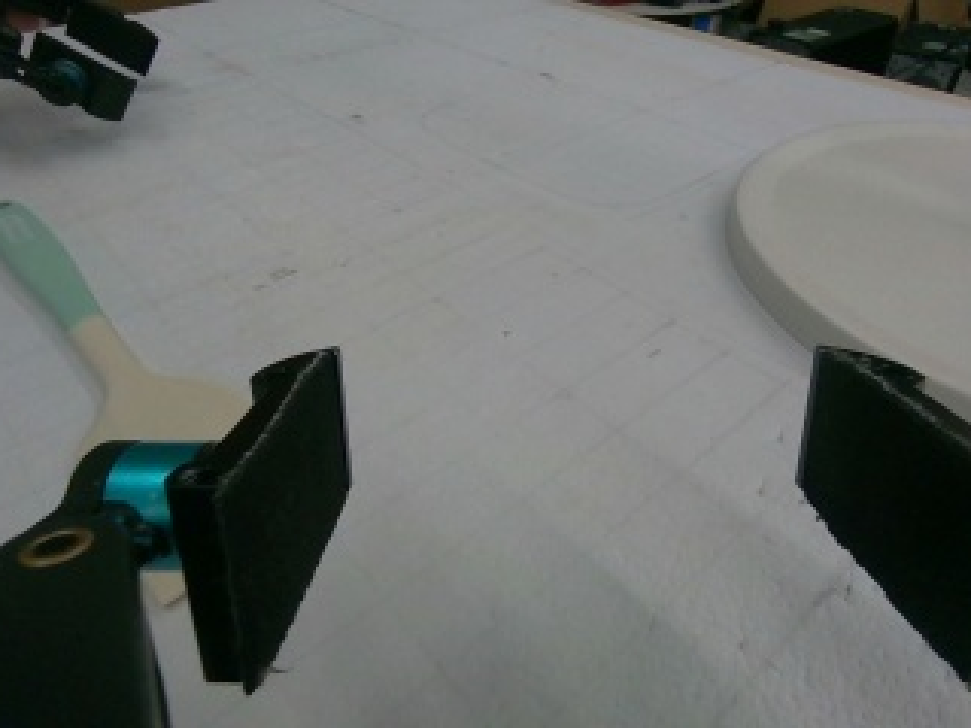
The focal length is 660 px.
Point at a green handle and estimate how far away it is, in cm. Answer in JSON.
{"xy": [31, 250], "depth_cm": 22.9}
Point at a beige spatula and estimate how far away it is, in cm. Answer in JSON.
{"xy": [156, 407], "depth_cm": 17.5}
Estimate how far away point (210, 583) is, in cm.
6.5
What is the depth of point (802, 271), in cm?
20.4
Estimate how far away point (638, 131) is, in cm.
32.1
